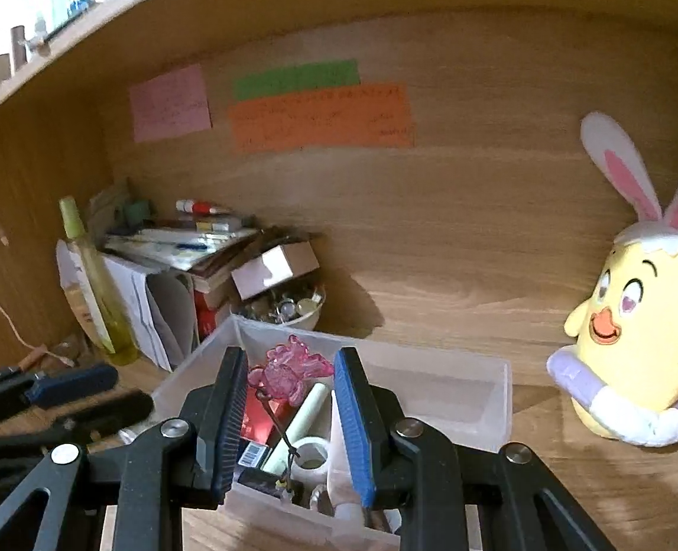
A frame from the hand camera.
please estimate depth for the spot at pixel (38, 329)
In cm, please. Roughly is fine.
39 centimeters.
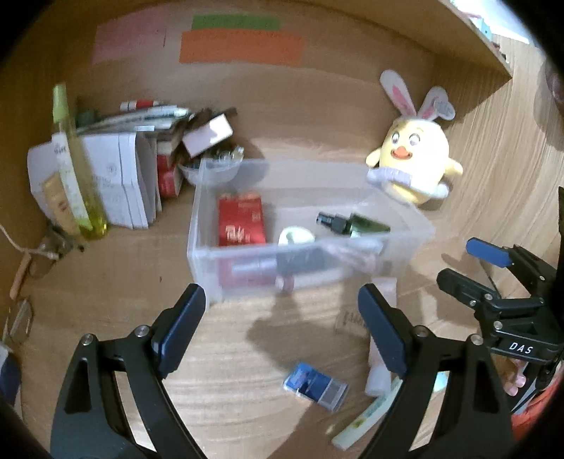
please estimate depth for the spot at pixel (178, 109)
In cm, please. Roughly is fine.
23 centimeters.
